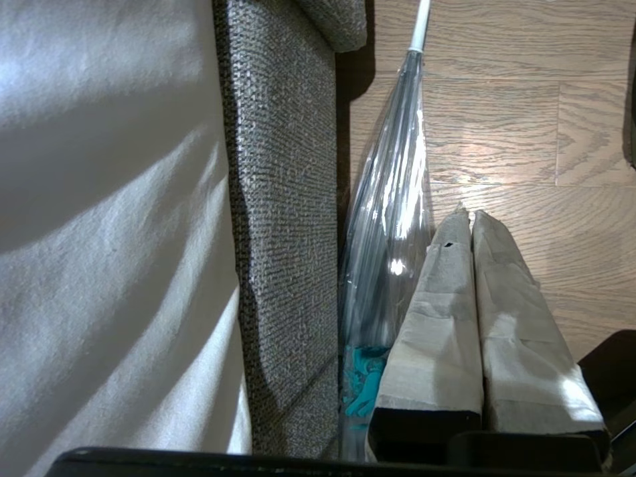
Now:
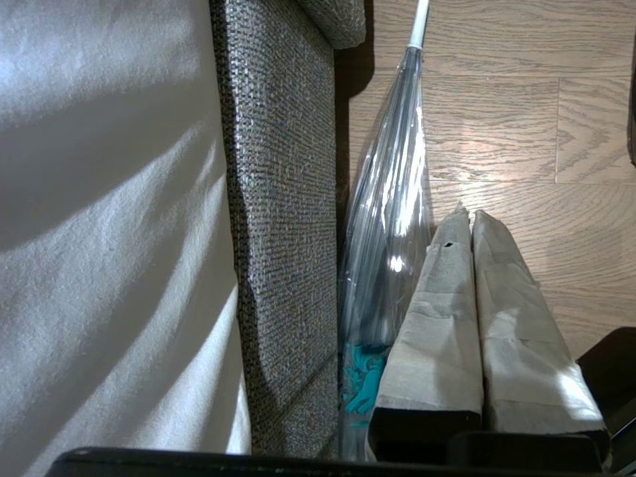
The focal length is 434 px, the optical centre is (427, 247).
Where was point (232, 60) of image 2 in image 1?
[234, 63]
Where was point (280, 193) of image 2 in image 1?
[281, 195]
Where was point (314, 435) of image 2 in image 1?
[314, 437]
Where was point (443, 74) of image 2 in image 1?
[444, 77]
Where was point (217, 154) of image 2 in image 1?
[219, 156]
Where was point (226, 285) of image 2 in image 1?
[228, 287]
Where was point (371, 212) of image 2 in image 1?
[372, 214]
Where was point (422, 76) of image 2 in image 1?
[422, 79]
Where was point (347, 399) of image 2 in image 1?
[348, 402]
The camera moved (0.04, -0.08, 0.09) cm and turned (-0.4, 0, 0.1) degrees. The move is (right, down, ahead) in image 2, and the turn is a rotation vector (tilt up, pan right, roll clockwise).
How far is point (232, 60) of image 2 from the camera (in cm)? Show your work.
In image 1: (234, 63)
Lens distortion: small
Without the rotation = (234, 63) rotated by (0.4, 0, -0.1) degrees = (233, 60)
Shift in x = 233 - 232 = 1 px, too small to triangulate
Depth by eye ≈ 24.3 cm
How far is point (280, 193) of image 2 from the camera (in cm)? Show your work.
In image 1: (281, 195)
Lens distortion: small
Without the rotation = (281, 195) rotated by (0.4, 0, -0.1) degrees = (281, 192)
Shift in x = 281 - 280 = 1 px, too small to triangulate
Depth by eye ≈ 29.2 cm
